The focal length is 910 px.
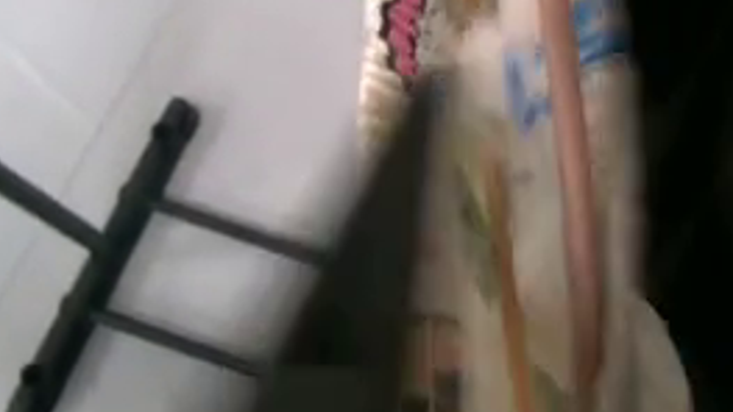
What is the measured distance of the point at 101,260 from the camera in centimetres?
116.3

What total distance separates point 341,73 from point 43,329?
47.5 centimetres

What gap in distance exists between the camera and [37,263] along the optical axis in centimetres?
120.4

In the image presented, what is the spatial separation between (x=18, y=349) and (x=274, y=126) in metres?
0.397

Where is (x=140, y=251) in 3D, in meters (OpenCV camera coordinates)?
(-0.272, 0.053, 1.199)

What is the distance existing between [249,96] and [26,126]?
0.284 metres

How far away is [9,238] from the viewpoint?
3.989 feet

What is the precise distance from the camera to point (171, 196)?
121.3 centimetres

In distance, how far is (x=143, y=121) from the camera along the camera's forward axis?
124.5cm

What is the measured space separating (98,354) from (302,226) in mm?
277

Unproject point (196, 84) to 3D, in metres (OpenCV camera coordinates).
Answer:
(-0.220, -0.164, 1.250)

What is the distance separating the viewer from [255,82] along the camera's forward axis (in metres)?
1.243

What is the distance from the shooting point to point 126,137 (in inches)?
48.82

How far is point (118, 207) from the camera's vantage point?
1.186 metres

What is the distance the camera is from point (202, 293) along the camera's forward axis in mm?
1178

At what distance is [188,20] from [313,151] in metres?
0.261

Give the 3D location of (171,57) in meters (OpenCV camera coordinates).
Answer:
(-0.256, -0.203, 1.265)
